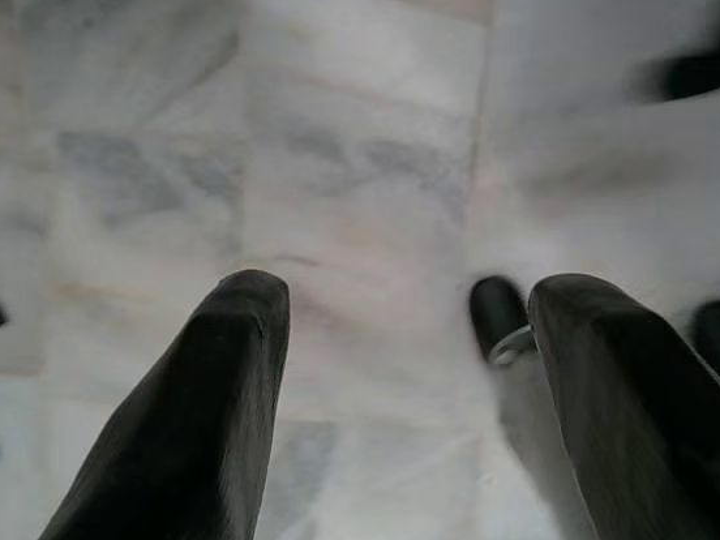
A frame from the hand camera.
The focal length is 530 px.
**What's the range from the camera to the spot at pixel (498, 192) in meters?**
0.633 meters

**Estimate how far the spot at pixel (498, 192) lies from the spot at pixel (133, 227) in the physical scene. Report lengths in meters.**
0.468 meters

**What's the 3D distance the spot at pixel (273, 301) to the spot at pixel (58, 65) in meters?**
0.833 meters

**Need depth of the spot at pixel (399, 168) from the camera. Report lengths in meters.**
0.648 meters

